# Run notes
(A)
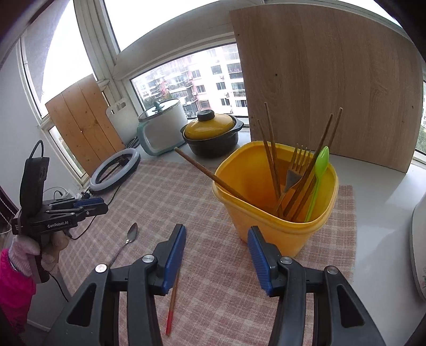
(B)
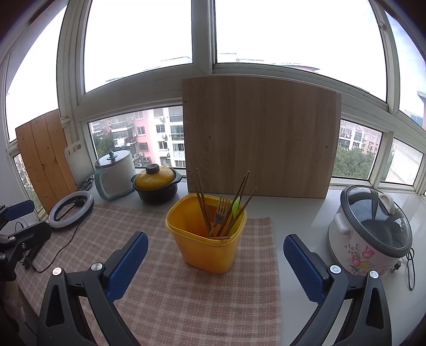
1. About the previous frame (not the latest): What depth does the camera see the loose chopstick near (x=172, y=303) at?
218 mm
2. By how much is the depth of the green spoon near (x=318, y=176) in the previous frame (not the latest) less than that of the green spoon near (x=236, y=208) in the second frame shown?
146 mm
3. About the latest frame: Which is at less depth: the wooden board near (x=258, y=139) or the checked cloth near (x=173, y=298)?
The checked cloth
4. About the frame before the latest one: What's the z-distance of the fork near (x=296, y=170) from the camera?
199 mm
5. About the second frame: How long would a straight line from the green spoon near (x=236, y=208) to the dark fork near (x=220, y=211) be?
37 mm
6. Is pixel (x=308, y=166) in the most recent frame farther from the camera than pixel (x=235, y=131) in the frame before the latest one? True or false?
True
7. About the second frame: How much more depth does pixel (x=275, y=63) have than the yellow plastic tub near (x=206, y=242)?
197 mm
